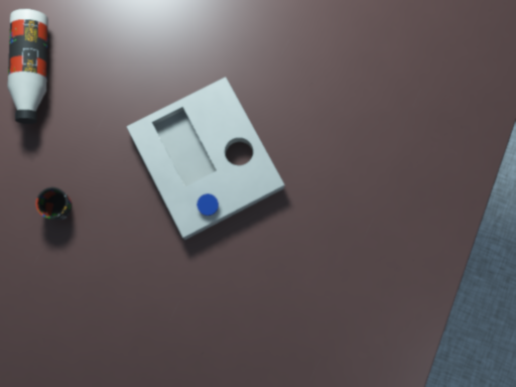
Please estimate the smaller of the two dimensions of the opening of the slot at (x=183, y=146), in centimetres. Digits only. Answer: 5
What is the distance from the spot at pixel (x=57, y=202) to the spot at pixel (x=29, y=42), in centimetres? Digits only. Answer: 23
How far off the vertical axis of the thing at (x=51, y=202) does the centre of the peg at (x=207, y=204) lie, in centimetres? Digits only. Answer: 22
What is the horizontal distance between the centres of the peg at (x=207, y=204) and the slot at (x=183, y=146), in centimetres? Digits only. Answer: 9
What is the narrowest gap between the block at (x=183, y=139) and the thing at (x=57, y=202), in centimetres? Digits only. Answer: 12
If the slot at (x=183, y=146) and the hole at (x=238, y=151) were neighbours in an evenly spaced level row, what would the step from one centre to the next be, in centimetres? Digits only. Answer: 8
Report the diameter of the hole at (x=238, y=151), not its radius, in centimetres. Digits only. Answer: 4
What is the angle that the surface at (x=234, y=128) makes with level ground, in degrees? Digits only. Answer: 0
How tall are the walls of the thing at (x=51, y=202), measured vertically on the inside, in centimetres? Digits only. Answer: 3
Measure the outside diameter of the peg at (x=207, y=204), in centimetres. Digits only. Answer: 3
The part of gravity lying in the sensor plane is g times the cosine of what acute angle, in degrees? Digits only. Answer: 79
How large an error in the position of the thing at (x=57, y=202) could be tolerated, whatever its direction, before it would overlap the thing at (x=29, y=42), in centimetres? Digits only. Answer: 10
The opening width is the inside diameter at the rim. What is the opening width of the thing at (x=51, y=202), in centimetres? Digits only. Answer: 4
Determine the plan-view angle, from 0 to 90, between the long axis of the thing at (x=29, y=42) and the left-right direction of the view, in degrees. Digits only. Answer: 88
